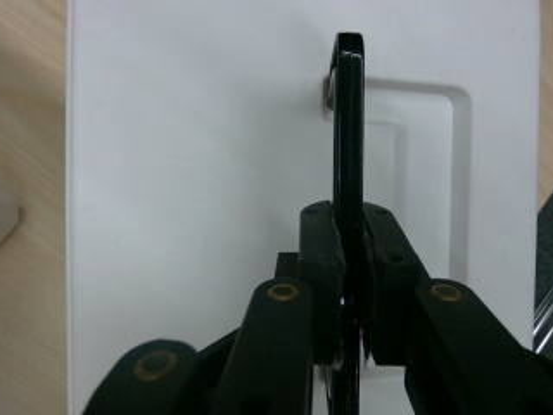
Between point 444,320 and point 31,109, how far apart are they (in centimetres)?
23.2

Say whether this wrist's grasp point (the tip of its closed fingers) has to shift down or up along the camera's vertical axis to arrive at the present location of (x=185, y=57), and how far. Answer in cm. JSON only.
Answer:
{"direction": "up", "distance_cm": 7.4}

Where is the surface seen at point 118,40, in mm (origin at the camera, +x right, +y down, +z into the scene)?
(-69, -73, 171)

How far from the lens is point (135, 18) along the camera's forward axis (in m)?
0.170

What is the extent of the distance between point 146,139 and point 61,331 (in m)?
0.121

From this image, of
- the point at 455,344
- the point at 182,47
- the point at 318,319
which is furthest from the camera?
the point at 182,47

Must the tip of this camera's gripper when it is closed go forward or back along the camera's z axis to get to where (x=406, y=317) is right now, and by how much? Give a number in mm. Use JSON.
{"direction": "back", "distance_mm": 37}

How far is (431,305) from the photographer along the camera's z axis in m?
0.066

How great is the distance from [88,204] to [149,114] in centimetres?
4.8

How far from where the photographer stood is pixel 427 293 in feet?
0.227

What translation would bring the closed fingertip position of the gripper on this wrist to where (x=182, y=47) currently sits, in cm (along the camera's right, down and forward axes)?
(-6.1, -7.8, 6.1)

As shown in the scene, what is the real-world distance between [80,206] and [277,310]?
0.456 feet

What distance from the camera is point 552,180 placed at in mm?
255

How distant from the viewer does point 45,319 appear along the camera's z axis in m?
0.213

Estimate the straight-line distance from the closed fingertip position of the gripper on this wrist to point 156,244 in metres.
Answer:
0.098

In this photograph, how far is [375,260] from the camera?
7.9 cm

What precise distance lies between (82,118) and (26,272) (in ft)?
0.318

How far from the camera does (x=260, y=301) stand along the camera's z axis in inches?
2.75

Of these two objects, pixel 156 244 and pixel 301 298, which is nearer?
pixel 301 298

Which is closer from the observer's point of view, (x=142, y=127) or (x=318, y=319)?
(x=318, y=319)

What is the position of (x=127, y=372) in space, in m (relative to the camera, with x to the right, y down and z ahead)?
(-0.022, 0.024, 0.058)

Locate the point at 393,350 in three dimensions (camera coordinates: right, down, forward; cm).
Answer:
(2.4, 3.0, 7.6)

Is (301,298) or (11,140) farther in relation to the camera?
(11,140)

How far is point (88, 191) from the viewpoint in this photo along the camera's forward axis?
0.174m

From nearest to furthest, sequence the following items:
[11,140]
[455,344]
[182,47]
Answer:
[455,344]
[182,47]
[11,140]

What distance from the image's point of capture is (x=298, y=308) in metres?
0.067

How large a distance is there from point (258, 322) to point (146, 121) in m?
0.134
